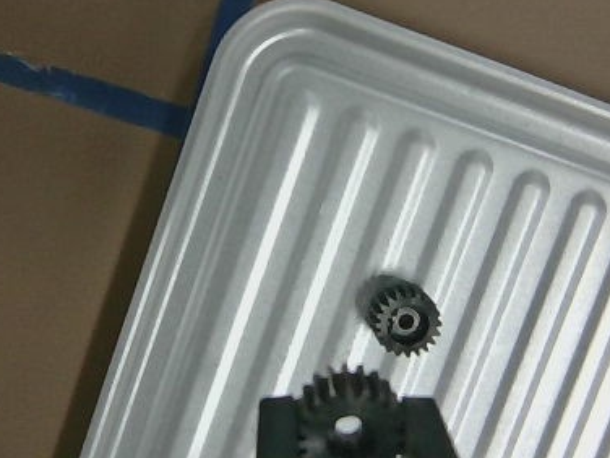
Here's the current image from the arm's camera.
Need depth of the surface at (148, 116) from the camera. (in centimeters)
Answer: 23.4 centimeters
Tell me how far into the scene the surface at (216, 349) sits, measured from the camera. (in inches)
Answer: 9.6 inches
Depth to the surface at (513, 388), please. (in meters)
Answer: 0.254 meters
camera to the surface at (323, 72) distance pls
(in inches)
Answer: 9.1 inches
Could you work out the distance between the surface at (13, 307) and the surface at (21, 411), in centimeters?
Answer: 3.4 centimeters
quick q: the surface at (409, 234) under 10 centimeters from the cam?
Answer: No
